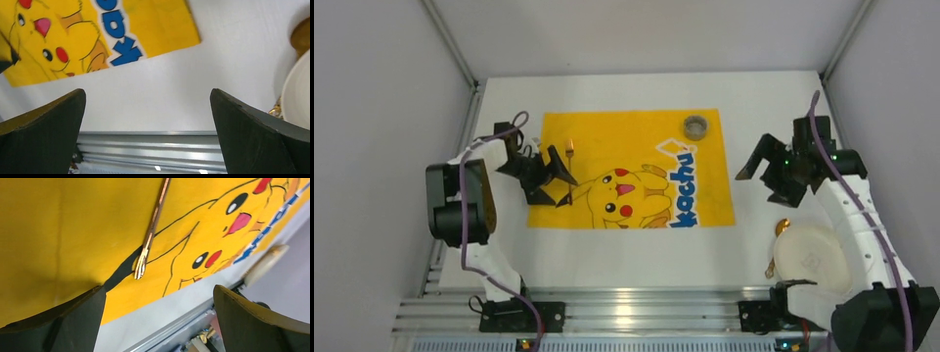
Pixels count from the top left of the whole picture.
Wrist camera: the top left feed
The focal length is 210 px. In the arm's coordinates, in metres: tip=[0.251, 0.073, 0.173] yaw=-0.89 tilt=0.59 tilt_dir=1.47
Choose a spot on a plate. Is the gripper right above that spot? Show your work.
Plate: at (308, 88)
Where the gripper would land: (200, 30)
Error right in the image ≈ 0.141 m
Error up in the image ≈ -0.055 m
Image right, in the arm's axes = (cos(yaw), sin(yaw)) = (cos(-0.89), sin(-0.89)) = (0.629, -0.777)
Image up, in the arm's axes = (-sin(yaw), cos(yaw)) = (0.777, 0.629)
Move = error right × image right + error up × image up = 0.141 × (0.629, -0.777) + (-0.055) × (0.777, 0.629) = (0.046, -0.144) m
Goal = tip + move = (0.251, 0.073) + (0.046, -0.144) = (0.297, -0.071) m
Distance to move = √(0.046² + (-0.144)²) = 0.151 m
Lined up (within 0.02 m)? 0.151 ≥ 0.02, so no
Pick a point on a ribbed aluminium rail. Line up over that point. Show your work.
Ribbed aluminium rail: at (152, 148)
Where the gripper would land: (200, 30)
Error right in the image ≈ -0.070 m
Error up in the image ≈ -0.268 m
Image right, in the arm's axes = (cos(yaw), sin(yaw)) = (cos(-0.89), sin(-0.89)) = (0.629, -0.777)
Image up, in the arm's axes = (-sin(yaw), cos(yaw)) = (0.777, 0.629)
Move = error right × image right + error up × image up = -0.070 × (0.629, -0.777) + (-0.268) × (0.777, 0.629) = (-0.252, -0.114) m
Goal = tip + move = (0.251, 0.073) + (-0.252, -0.114) = (-0.001, -0.041) m
Distance to move = √((-0.252)² + (-0.114)²) = 0.277 m
Already lined up (within 0.02 m)? 0.277 ≥ 0.02, so no
